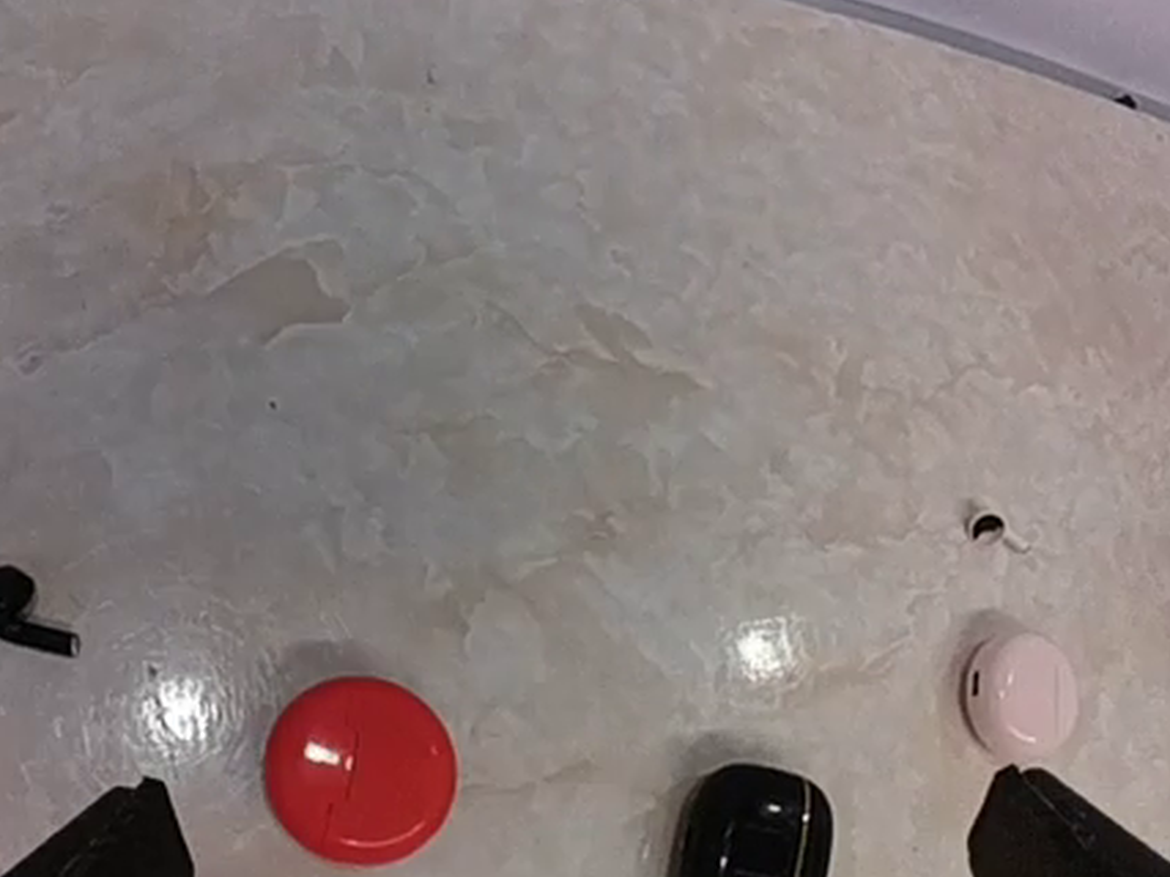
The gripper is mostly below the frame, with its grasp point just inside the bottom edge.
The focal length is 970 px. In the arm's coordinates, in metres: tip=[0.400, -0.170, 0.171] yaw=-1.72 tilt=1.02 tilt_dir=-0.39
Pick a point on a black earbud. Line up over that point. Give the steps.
Black earbud: at (4, 590)
Going straight down, the gripper lands at: (362, 854)
Error right in the picture ≈ -0.098 m
Error up in the picture ≈ 0.056 m
Picture right, in the arm's axes = (cos(yaw), sin(yaw)) = (cos(-1.72), sin(-1.72)) = (-0.149, -0.989)
Picture up, in the arm's axes = (-sin(yaw), cos(yaw)) = (0.989, -0.149)
Move = error right * picture right + error up * picture up = -0.098 * (-0.149, -0.989) + 0.056 * (0.989, -0.149) = (0.070, 0.089) m
Goal = tip + move = (0.400, -0.170) + (0.070, 0.089) = (0.470, -0.081) m
Distance to move = sqrt(0.070^2 + 0.089^2) = 0.113 m
Already lined up (within 0.02 m)? 0.113 >= 0.02, so no
